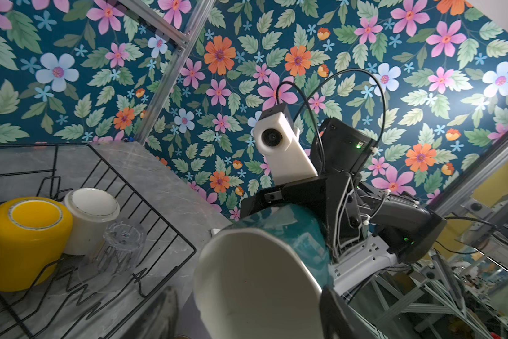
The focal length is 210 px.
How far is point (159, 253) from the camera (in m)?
0.504
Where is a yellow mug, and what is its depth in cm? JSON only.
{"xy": [23, 240], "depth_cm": 25.4}
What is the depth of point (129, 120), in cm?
77.3
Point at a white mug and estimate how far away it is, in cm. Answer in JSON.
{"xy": [93, 206], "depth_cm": 35.4}
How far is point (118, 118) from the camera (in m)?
0.722
